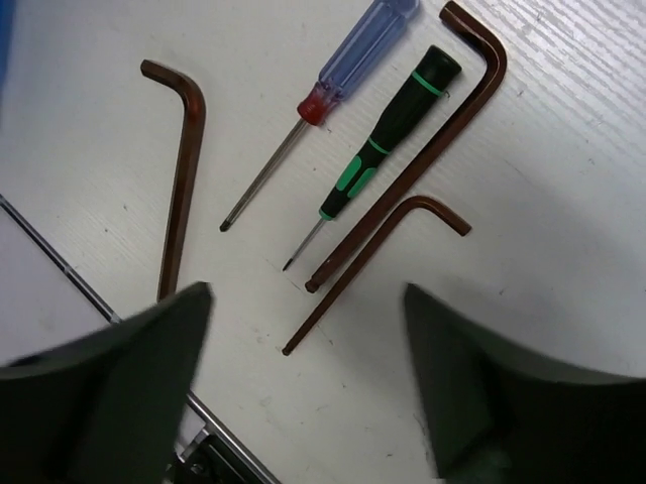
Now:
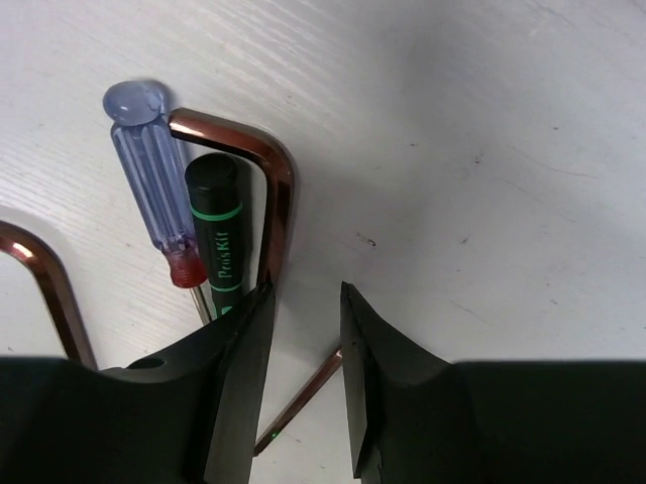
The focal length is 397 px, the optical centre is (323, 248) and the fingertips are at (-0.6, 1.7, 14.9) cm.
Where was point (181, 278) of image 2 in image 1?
[306, 109]
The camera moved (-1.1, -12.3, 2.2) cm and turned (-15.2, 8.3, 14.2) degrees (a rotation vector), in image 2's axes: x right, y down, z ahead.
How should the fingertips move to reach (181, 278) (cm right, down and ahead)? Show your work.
Same point in image 1: (306, 109)
Lens distortion: small
Corrected for the turn = (306, 109) rotated by (15.2, -8.3, -14.2) degrees = (187, -11)
Shift in y = -11 - 278 = -289 px
Pixels from centre = -11 - 248 = -259 px
Depth = (focal length * move down - pixels from centre * move ahead) / shift = (397 * (-12.3) - (-259) * 2.2) / (-289) = (-4883.1 - (-569.8)) / (-289) = -4313.3 / (-289) = 14.9 cm
Right of the camera = (x - centre x) * depth / focal length = (181 - 323) * 14.9 / 397 = -5.3 cm
Down from the camera = (y - centre y) * depth / focal length = (278 - 248) * 14.9 / 397 = 1.1 cm
Offset = (right, down, depth) - fingertips = (-5.3, 1.1, 14.9) - (-0.6, 1.7, 14.9) = (-4.7, -0.6, 0.0) cm
If I closed now, would that point be between the fingertips? maybe
